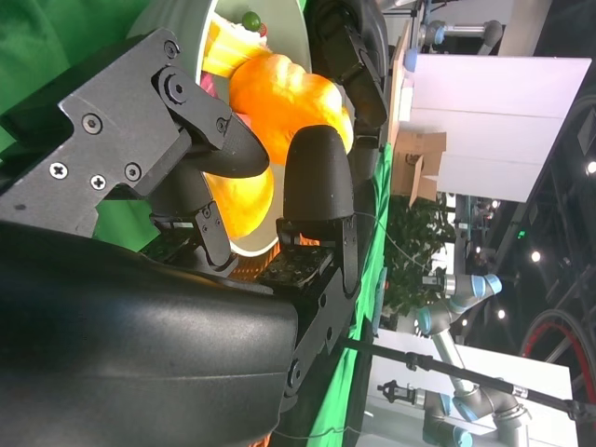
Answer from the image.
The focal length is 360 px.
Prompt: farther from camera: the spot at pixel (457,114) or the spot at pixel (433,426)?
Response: spot at pixel (457,114)

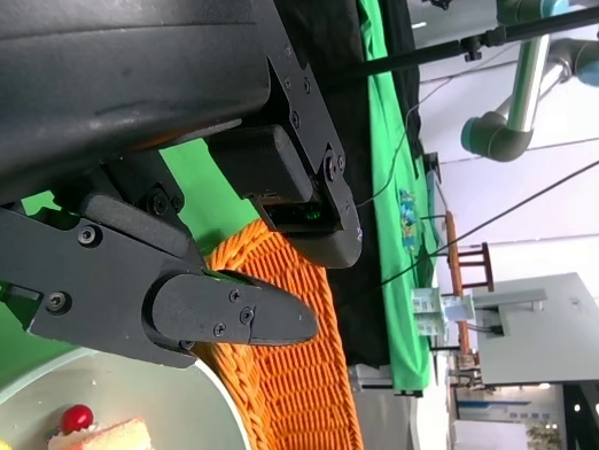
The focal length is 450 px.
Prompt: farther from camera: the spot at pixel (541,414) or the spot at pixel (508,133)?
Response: spot at pixel (541,414)

